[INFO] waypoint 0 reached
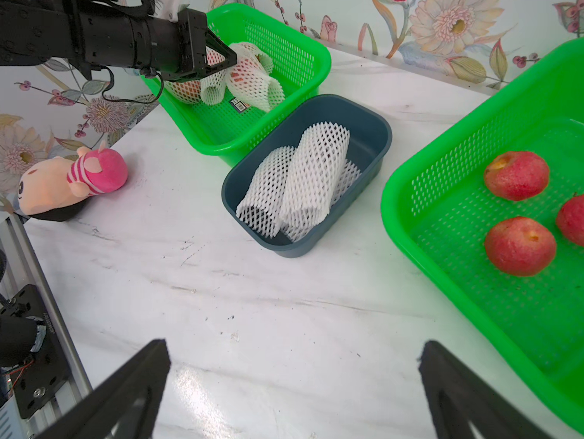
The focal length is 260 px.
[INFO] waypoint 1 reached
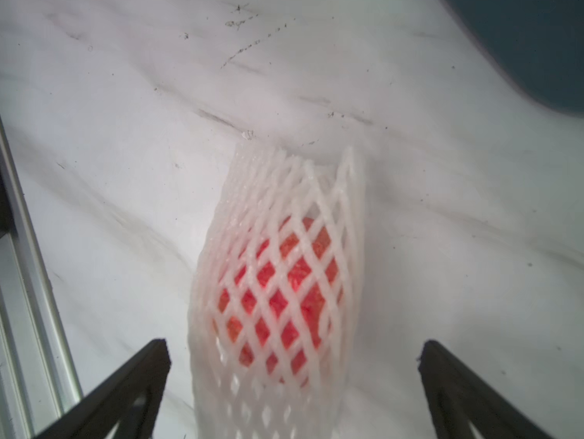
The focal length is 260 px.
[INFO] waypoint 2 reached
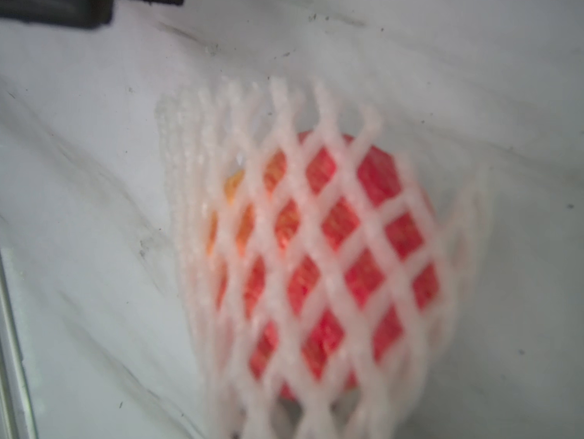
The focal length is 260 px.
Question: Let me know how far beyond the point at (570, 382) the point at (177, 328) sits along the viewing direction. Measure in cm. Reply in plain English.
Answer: The gap is 3.9 centimetres.

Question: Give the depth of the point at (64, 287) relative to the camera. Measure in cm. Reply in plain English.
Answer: It's 14.1 centimetres away.

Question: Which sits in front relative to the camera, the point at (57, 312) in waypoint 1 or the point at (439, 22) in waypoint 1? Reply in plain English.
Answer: It's the point at (439, 22) in waypoint 1.

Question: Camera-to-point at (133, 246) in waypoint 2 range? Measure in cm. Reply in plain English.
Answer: 12.9 centimetres from the camera.

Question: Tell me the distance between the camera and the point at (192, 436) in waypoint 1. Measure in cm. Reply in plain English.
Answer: Looks like 14.9 centimetres.

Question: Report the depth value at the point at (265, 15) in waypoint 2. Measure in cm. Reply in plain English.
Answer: Roughly 11.6 centimetres from the viewpoint.

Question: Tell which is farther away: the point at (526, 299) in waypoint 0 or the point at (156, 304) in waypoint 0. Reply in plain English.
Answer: The farther one is the point at (156, 304) in waypoint 0.

